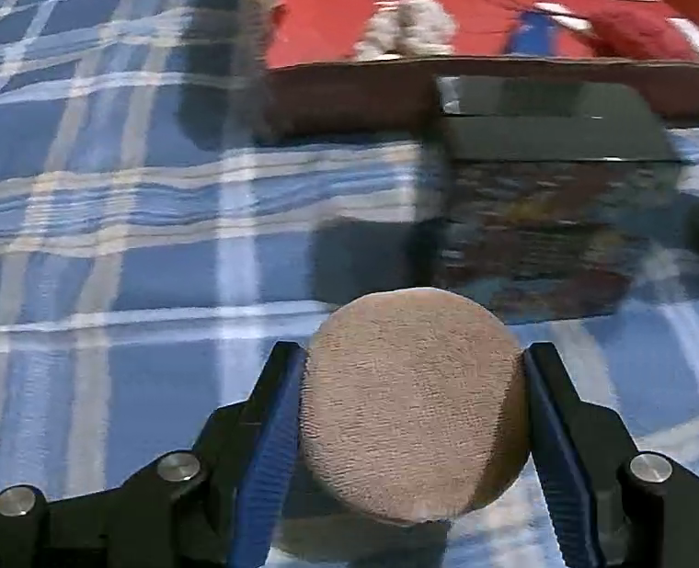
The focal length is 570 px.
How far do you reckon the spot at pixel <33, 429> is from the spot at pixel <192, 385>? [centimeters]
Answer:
5.3cm
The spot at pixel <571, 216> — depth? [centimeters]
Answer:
14.1cm
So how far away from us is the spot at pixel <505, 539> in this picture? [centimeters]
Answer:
13.2cm
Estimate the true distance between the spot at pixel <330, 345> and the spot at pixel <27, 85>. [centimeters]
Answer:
25.3cm
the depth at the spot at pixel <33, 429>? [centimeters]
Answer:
14.7cm
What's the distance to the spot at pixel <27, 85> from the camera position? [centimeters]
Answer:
26.1cm
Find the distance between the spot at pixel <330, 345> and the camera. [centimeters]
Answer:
11.7cm
